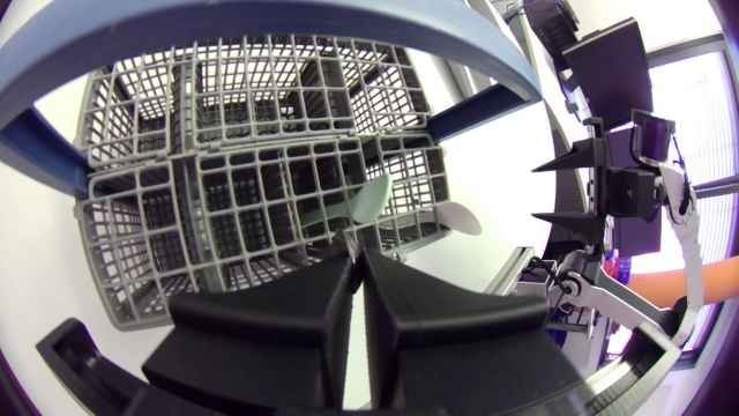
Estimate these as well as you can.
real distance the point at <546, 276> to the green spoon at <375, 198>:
15.0 in
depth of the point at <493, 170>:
16.8 in
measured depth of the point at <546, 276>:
13.1 in
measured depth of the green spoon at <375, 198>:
5.8 in
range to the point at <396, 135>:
6.7 in
